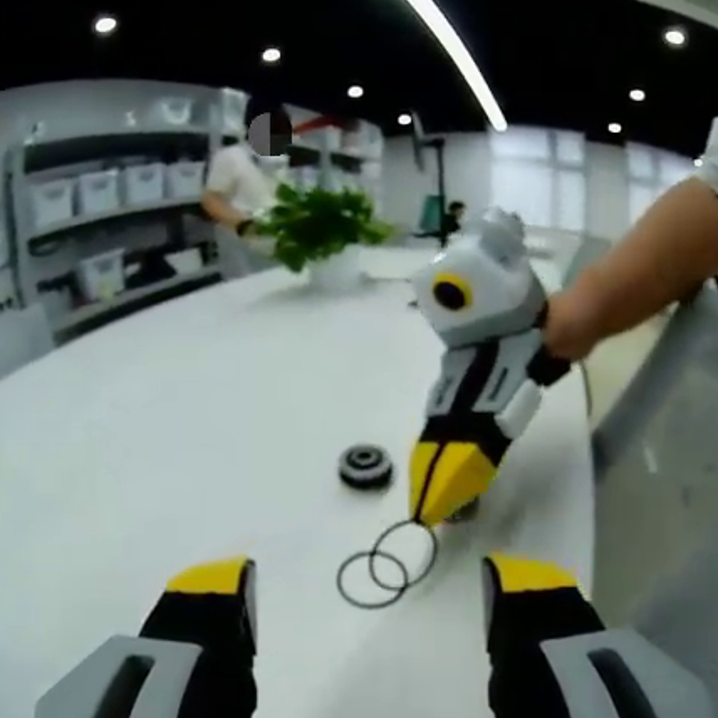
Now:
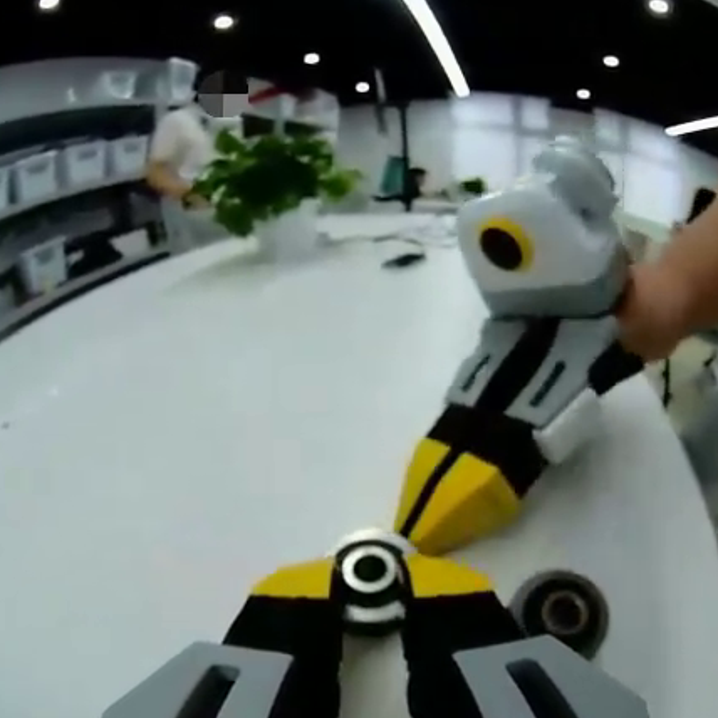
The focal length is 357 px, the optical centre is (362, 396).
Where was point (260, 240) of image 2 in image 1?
[310, 276]
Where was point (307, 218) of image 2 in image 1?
[351, 259]
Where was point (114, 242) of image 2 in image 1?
[169, 258]
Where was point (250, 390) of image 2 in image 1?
[308, 385]
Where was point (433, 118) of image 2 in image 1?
[472, 151]
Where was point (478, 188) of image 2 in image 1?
hidden
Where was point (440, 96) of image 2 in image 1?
[479, 129]
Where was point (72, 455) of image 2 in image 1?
[186, 416]
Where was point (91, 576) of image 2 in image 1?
[209, 471]
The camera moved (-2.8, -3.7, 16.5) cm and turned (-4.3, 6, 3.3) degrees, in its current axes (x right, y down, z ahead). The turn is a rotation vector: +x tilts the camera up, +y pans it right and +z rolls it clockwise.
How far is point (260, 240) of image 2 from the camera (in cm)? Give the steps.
Same point in image 1: (310, 276)
Lens distortion: too large to triangulate
Depth by eye ≈ 73.0 cm
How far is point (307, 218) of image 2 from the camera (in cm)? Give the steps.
Same point in image 1: (351, 259)
Lens distortion: too large to triangulate
Depth by eye ≈ 71.7 cm
